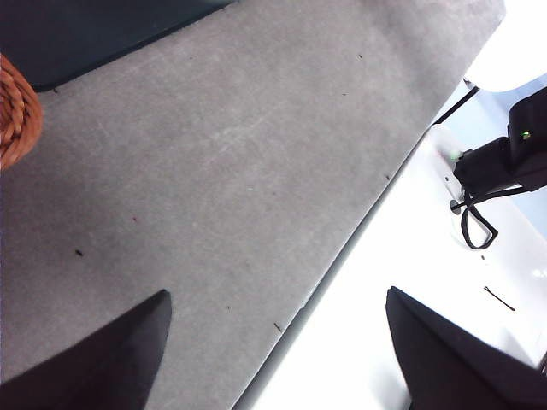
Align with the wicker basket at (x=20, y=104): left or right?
Left.
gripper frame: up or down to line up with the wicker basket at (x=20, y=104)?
Up.
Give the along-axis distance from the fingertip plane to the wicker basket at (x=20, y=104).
Approx. 11.4 centimeters.
